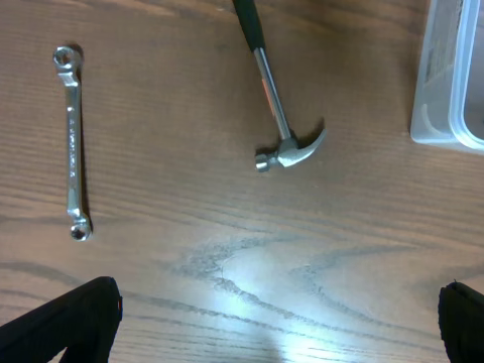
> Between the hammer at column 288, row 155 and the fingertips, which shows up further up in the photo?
The hammer at column 288, row 155 is further up in the photo.
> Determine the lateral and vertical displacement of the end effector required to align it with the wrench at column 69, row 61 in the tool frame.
Shift 0.183 meters left and 0.043 meters up.
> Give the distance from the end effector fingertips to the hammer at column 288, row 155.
0.189 meters, roughly.
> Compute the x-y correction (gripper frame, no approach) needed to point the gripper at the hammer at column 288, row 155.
You'd move 0.007 meters right and 0.029 meters down.
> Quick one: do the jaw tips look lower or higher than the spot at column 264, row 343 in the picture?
The jaw tips are higher in the picture.
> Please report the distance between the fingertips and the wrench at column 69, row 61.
My estimate: 0.295 meters.
